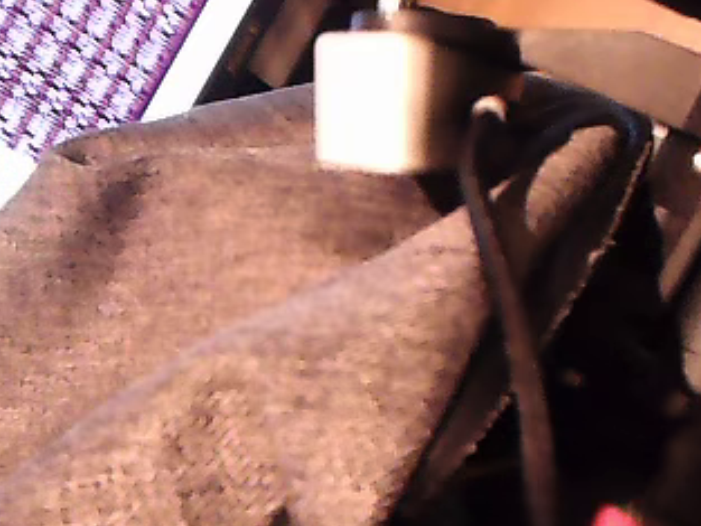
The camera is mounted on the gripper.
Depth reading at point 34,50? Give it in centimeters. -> Approximately 50.8 centimetres.
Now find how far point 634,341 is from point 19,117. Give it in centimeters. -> 40.4 centimetres or so.
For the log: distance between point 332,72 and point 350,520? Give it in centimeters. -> ~10.0 centimetres
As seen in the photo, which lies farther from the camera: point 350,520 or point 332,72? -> That's point 332,72.
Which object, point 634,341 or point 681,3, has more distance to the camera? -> Point 634,341 is further.
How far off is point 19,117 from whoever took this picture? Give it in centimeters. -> Maybe 51.3 centimetres.
